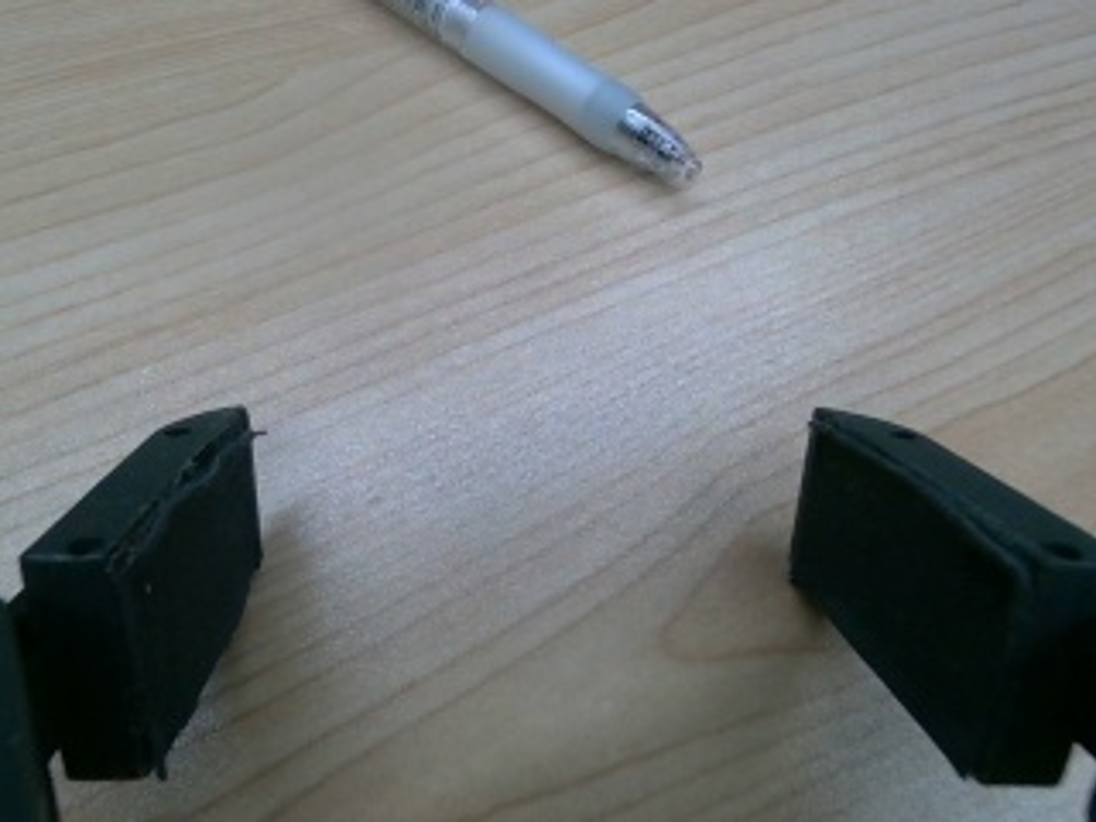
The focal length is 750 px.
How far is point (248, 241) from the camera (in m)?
0.133
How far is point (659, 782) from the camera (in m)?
0.091
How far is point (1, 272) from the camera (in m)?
0.129
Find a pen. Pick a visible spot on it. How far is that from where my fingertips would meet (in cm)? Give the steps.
Where the fingertips would meet: at (515, 461), depth ≈ 11.4 cm
Pen: at (546, 77), depth ≈ 14.0 cm
Forward = object depth - fingertip depth = 14.0 - 11.4 = 2.6 cm
Right of the fingertips ≈ 0.8 cm
Down from the fingertips ≈ -7.1 cm
Distance = √(forward² + right² + down²) = √(2.6² + 0.8² + (-7.1)²) = 7.6 cm
